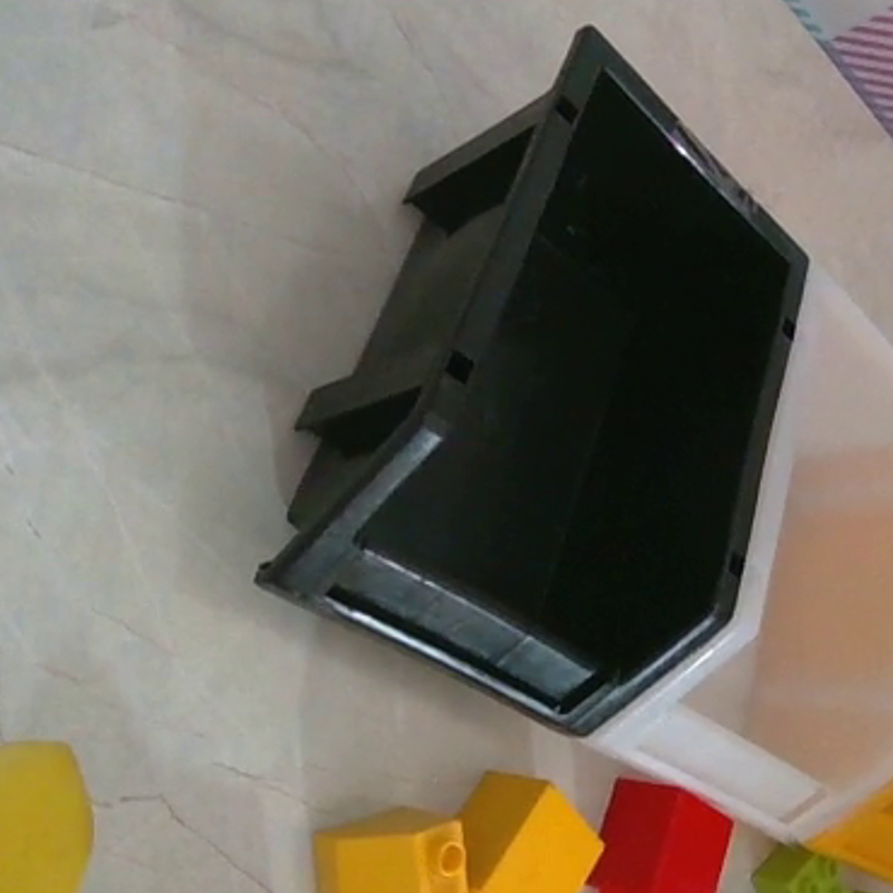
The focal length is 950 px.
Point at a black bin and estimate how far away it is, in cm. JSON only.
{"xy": [524, 500], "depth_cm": 33.4}
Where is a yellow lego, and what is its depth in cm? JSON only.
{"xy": [534, 848], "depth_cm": 27.8}
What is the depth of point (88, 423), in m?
0.244
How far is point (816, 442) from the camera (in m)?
0.423
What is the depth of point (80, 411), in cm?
24.4
